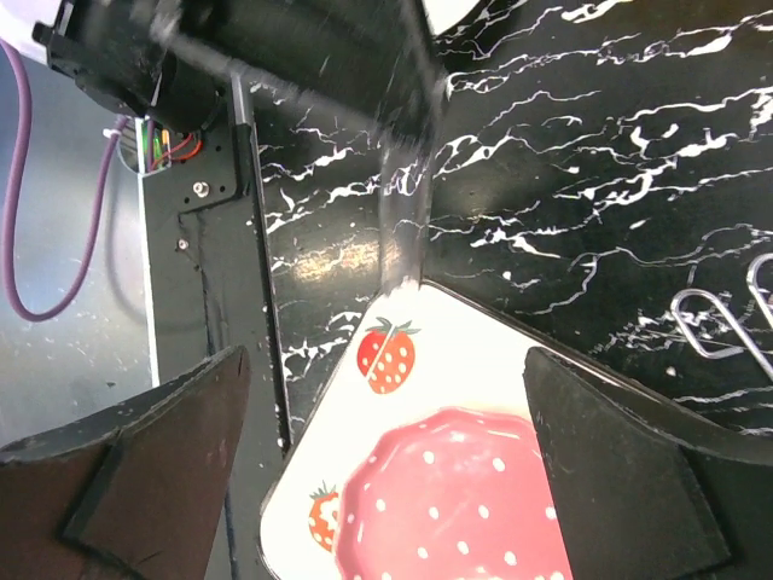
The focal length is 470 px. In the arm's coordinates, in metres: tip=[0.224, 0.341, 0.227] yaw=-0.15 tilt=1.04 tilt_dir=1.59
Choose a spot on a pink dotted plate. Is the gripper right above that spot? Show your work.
Pink dotted plate: at (449, 500)
Where the gripper would land: (471, 361)
Error right in the image ≈ -0.018 m
Error up in the image ≈ -0.098 m
Image right, in the arm's axes = (cos(yaw), sin(yaw)) = (cos(-0.15), sin(-0.15)) = (0.989, -0.149)
Image up, in the arm's axes = (-sin(yaw), cos(yaw)) = (0.149, 0.989)
Move = error right * image right + error up * image up = -0.018 * (0.989, -0.149) + (-0.098) * (0.149, 0.989) = (-0.032, -0.094) m
Goal = tip + move = (0.224, 0.341) + (-0.032, -0.094) = (0.192, 0.247) m
Distance to move = sqrt((-0.032)^2 + (-0.094)^2) = 0.099 m
Lined up (within 0.02 m)? 0.099 >= 0.02, so no
